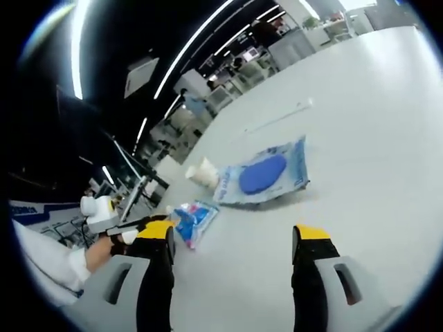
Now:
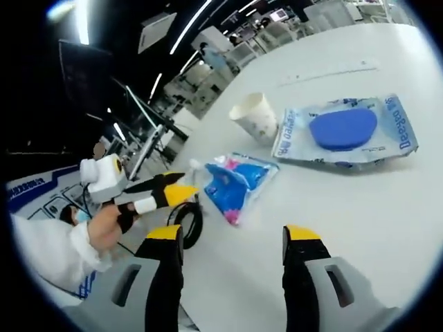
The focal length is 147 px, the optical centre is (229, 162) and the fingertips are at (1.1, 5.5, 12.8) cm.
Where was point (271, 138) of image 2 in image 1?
[214, 189]
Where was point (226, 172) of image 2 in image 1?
[187, 215]
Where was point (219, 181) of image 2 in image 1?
[184, 221]
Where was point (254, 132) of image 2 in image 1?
[202, 186]
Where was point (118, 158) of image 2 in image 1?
[111, 199]
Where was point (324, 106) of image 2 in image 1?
[252, 158]
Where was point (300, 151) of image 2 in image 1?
[232, 196]
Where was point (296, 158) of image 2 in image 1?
[227, 202]
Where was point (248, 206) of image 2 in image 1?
[198, 237]
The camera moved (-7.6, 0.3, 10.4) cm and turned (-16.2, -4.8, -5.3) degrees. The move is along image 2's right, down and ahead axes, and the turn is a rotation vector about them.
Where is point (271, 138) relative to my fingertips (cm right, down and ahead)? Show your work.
Match in image 1: (214, 189)
Lens distortion: small
Corrected for the turn = (214, 189) rotated by (16.2, 4.8, 5.3) degrees = (226, 146)
Disparity in x = 226 − 271 = -45 px
Pixels from centre = 226 − 229 = -3 px
Depth = (focal length × move right − pixels from centre × move ahead) / disparity = (147 × (-7.6) − (-3) × 10.4) / (-45) = (-1117.2 − (-31.2)) / (-45) = -1086 / (-45) = 24.1 cm
Right of the camera ≈ 7.2 cm
Down from the camera ≈ -4.0 cm
From the fingertips = (right, down, depth) − fingertips = (7.2, -4.0, 24.1) − (1.1, 5.5, 12.8) = (6.1, -9.5, 11.3) cm
Would the fingertips close on that exact spot? no
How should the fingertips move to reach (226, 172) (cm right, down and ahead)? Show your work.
Match in image 1: (187, 215)
Lens distortion: too large to triangulate
Depth ≈ 24.8 cm
Right of the camera = (x − centre x) × depth / focal length = (226 − 229) × 24.8 / 147 = -0.5 cm
Down from the camera = (y − centre y) × depth / focal length = (172 − 162) × 24.8 / 147 = 1.7 cm
From the fingertips = (right, down, depth) − fingertips = (-0.5, 1.7, 24.8) − (1.1, 5.5, 12.8) = (-1.6, -3.8, 12.0) cm
Would the fingertips close on that exact spot? no
